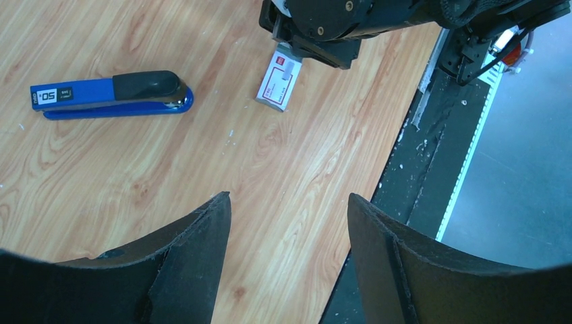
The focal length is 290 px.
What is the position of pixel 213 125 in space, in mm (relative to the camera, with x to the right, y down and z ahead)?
(-96, -49, 358)

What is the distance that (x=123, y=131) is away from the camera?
332mm

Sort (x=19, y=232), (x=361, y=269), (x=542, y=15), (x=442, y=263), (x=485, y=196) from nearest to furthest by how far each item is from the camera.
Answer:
(x=442, y=263) → (x=361, y=269) → (x=19, y=232) → (x=542, y=15) → (x=485, y=196)

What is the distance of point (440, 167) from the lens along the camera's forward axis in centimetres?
43.7

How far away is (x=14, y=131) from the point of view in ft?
1.000

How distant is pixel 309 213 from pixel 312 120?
0.407 feet

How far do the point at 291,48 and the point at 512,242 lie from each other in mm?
466

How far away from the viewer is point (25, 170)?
12.06 inches

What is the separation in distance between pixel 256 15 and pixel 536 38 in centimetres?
48.6

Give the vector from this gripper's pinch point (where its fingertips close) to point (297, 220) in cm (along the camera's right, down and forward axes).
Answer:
(1.0, 5.5, 23.3)

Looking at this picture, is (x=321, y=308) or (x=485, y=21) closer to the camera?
(x=321, y=308)

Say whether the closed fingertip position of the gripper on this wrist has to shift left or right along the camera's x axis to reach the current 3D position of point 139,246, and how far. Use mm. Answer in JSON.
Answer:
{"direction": "left", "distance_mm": 41}

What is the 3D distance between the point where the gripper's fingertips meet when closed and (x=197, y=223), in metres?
0.058

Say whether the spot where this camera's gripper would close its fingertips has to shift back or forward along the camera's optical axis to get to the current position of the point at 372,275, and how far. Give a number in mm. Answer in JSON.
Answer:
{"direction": "back", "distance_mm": 44}

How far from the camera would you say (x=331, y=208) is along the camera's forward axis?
1.296 feet

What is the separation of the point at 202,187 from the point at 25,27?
253 millimetres

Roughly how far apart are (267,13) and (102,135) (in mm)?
232

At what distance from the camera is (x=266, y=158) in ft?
1.227

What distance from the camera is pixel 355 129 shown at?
40.8cm

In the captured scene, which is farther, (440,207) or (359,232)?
(440,207)

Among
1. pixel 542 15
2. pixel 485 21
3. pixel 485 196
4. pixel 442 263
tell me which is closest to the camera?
pixel 442 263

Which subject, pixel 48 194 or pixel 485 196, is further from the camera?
pixel 485 196

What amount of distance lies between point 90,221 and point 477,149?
0.542 m

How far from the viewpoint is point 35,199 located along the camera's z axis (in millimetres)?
308

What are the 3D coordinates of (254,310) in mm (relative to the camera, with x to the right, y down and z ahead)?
(-46, 183, 364)

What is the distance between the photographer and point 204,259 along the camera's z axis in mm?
101

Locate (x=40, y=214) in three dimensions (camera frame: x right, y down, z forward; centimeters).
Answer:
(-26.9, 5.3, 30.8)
